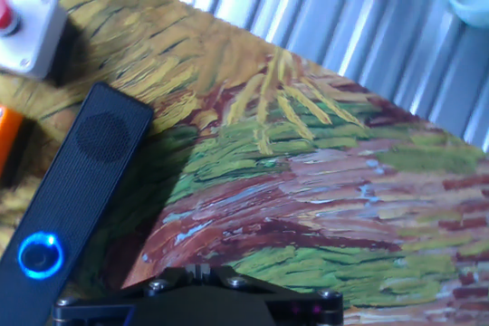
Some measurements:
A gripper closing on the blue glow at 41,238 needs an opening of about 3.6 cm.
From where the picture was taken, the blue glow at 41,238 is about 34.2 cm away.
